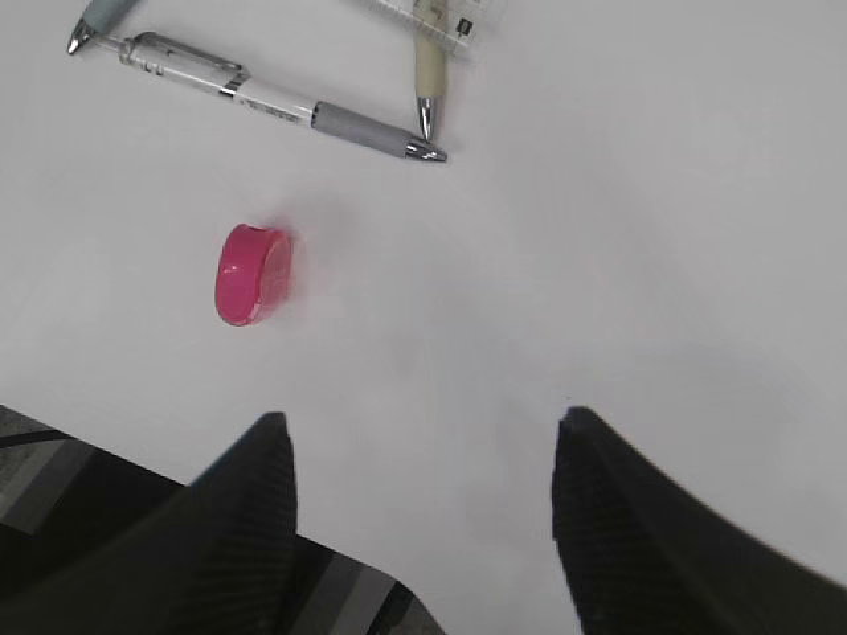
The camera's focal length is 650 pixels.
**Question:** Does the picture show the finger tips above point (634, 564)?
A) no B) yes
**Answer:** B) yes

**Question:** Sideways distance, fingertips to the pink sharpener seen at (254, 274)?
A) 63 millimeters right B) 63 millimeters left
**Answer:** B) 63 millimeters left

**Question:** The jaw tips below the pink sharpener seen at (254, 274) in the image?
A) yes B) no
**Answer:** A) yes

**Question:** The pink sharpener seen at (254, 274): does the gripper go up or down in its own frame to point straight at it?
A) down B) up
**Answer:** A) down

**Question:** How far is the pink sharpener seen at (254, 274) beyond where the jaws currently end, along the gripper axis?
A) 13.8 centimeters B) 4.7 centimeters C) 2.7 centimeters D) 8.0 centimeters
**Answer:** A) 13.8 centimeters

